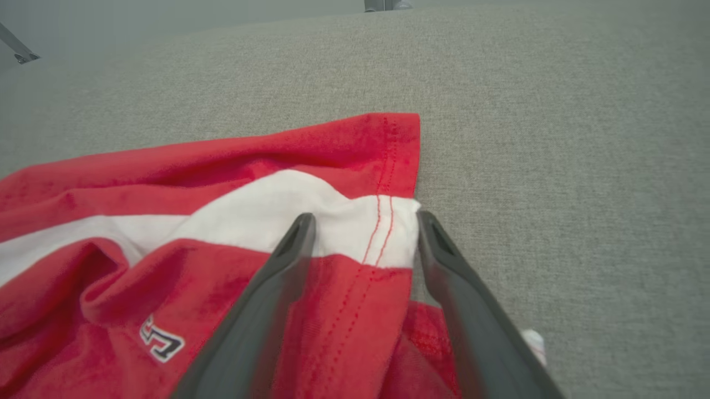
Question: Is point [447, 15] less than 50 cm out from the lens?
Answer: Yes

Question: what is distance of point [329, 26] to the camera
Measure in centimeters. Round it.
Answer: It's roughly 25 cm from the lens.

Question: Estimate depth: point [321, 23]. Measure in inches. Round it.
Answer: 10 in or so.

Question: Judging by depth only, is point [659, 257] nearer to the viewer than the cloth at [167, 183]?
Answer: Yes

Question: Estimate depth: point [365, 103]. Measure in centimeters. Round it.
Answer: Its depth is about 19 cm.

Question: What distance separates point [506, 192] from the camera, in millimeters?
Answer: Approximately 142 mm.

